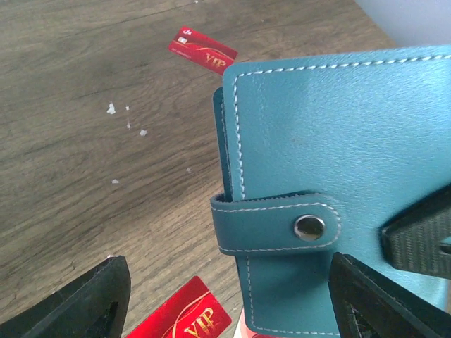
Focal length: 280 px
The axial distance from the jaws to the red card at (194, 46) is 0.341 m.
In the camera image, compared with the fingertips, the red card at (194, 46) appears higher.
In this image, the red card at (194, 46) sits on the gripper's left.
